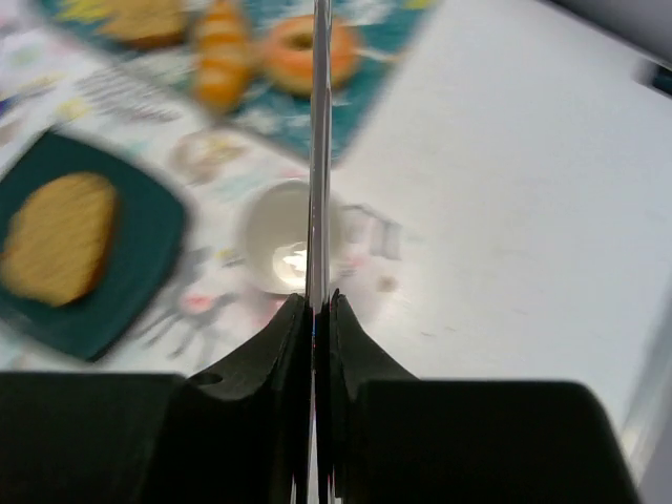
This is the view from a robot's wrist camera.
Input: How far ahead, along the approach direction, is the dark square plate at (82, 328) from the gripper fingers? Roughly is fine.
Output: Around 10 centimetres
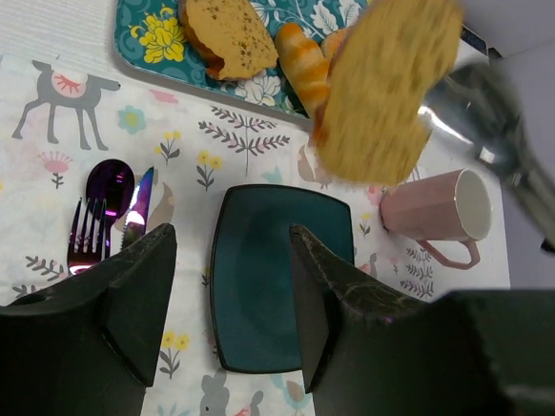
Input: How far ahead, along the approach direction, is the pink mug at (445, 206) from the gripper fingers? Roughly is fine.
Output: Around 17 centimetres
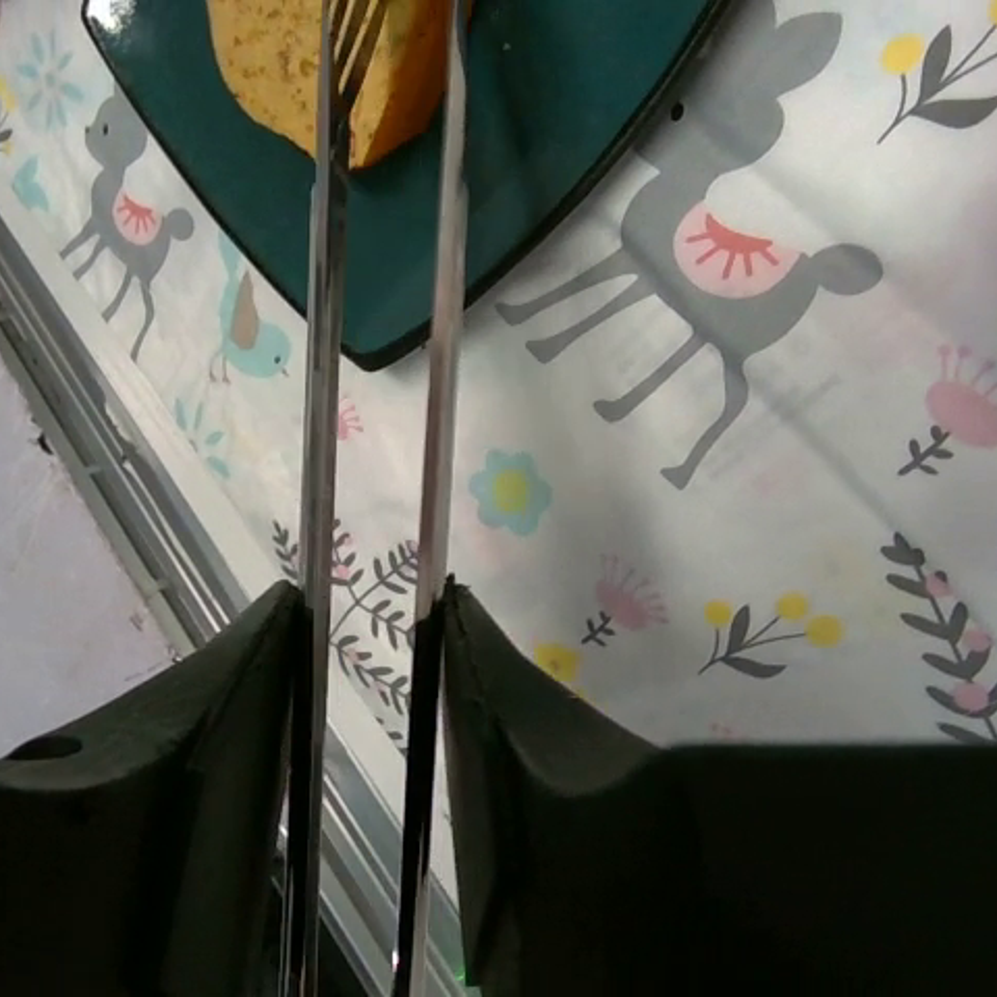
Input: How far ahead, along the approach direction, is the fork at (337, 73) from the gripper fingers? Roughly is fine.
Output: Around 13 centimetres
